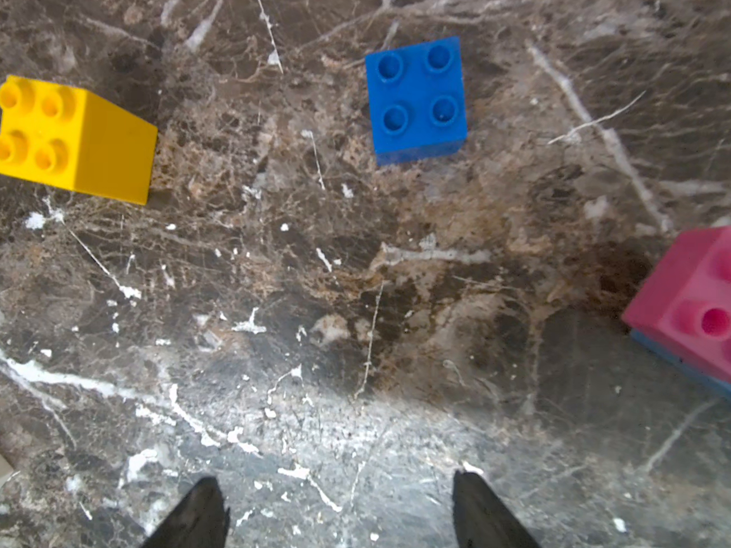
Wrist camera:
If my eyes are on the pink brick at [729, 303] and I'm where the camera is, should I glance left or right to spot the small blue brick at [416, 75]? left
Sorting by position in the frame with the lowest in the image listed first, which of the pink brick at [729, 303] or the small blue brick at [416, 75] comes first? the pink brick
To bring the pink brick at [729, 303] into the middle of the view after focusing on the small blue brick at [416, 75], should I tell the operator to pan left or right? right
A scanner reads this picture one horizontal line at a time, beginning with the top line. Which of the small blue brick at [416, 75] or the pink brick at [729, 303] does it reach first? the small blue brick
